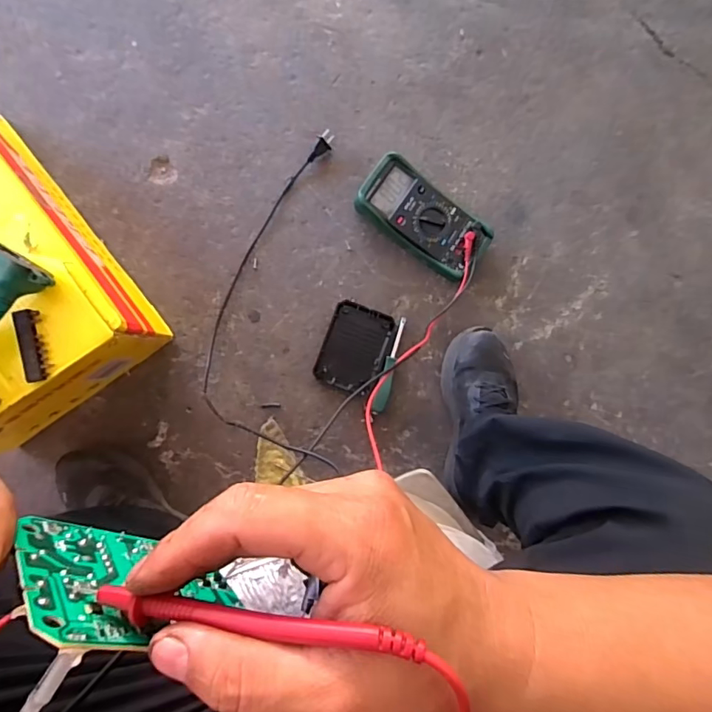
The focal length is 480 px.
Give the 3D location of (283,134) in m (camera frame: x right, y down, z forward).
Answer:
(-0.108, -0.332, 0.724)

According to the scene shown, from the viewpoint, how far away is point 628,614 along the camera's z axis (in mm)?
189

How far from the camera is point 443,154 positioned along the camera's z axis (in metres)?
0.75

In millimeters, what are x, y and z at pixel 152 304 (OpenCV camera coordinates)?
(-295, -75, 702)

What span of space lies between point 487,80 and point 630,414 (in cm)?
57.3

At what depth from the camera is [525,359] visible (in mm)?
754

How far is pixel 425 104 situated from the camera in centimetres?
74.2

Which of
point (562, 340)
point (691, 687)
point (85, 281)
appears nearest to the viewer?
point (691, 687)

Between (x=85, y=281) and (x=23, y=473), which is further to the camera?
(x=23, y=473)

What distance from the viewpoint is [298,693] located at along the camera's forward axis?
0.483ft

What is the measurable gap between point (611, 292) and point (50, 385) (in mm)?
786

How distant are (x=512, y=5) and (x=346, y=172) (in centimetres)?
37.3

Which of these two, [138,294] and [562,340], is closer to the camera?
[138,294]

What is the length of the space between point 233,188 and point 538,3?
0.56m

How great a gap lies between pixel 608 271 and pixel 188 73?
0.71 m

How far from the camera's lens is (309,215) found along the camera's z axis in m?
0.72

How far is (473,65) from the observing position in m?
0.75

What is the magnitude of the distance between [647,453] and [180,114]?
727 mm

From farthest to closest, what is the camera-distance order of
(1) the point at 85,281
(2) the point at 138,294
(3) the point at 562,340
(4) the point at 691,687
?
1. (3) the point at 562,340
2. (2) the point at 138,294
3. (1) the point at 85,281
4. (4) the point at 691,687

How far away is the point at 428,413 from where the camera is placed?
29.17 inches

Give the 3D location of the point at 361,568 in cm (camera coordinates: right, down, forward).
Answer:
(0.2, 6.8, 15.4)

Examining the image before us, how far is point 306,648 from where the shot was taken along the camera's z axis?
0.510ft
